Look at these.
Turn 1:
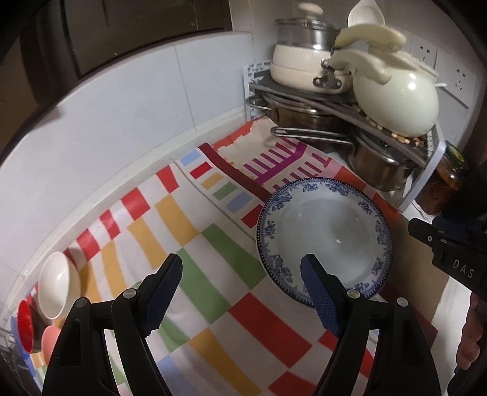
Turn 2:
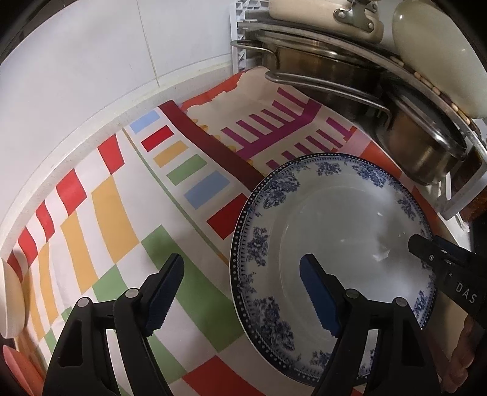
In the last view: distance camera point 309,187 163 millimeters
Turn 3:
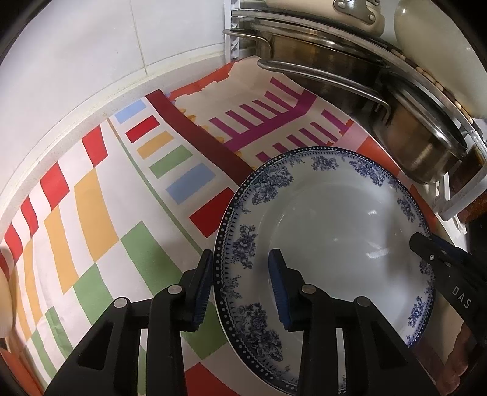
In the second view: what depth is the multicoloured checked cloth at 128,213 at 165 millimeters
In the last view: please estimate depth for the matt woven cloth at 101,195 152 millimeters
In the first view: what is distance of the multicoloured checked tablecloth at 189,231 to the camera 280 millimeters
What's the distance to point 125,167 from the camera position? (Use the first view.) 308 millimeters
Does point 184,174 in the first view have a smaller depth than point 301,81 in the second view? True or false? false
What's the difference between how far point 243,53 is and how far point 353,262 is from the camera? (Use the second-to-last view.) 97 millimeters
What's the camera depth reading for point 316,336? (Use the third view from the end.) 175 millimeters
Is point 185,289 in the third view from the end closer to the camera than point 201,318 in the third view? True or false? false
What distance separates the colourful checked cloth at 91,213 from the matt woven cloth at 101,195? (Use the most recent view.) 21 millimeters
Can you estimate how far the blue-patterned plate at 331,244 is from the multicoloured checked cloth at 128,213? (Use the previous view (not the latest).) 193 millimeters
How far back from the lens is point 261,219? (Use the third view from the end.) 269 millimeters
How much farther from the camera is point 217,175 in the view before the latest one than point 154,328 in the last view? 130 millimeters
